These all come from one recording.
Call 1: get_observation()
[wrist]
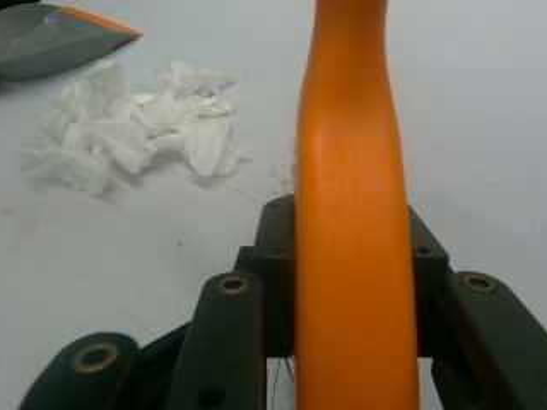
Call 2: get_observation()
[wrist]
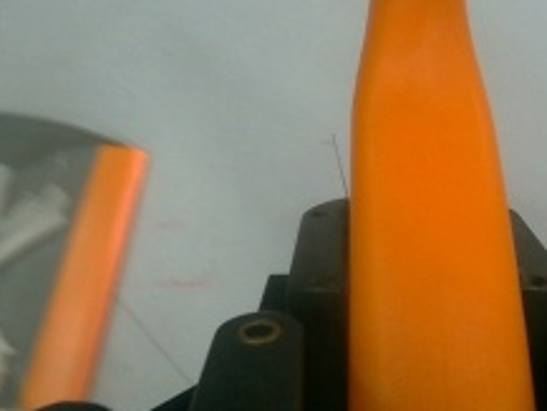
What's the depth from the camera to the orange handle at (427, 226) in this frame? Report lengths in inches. 3.0 inches
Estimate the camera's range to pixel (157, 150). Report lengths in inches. 8.8 inches
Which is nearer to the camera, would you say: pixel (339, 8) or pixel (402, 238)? pixel (402, 238)
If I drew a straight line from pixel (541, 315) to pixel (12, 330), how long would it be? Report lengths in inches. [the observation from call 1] 10.3 inches
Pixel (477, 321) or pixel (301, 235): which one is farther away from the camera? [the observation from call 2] pixel (301, 235)
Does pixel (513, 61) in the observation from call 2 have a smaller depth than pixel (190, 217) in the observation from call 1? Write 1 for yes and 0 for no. 1
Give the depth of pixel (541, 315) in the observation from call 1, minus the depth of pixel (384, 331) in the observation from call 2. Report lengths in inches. 3.2 inches
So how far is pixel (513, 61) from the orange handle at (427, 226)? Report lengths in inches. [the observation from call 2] 5.8 inches
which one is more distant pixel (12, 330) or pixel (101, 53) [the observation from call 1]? pixel (101, 53)
